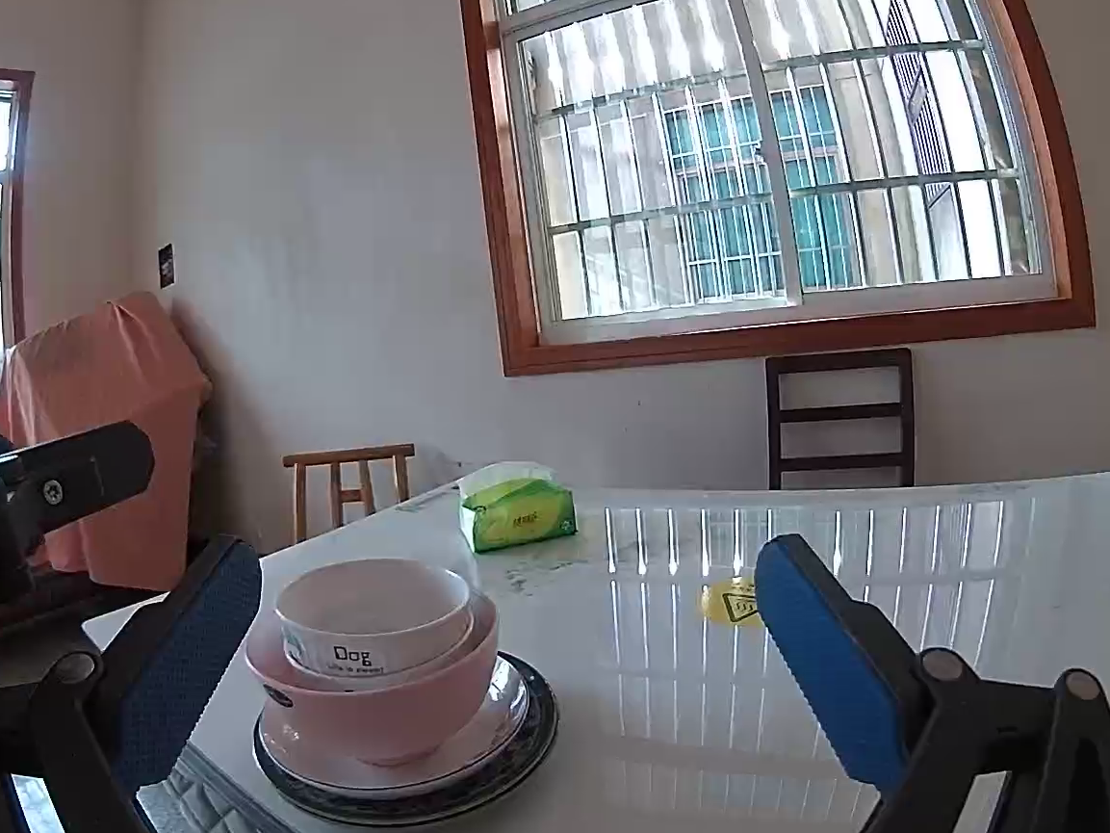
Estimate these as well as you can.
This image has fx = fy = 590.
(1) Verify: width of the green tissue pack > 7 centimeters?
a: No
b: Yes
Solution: b: Yes
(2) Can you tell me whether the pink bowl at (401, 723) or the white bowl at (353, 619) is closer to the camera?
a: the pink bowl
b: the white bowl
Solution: a: the pink bowl
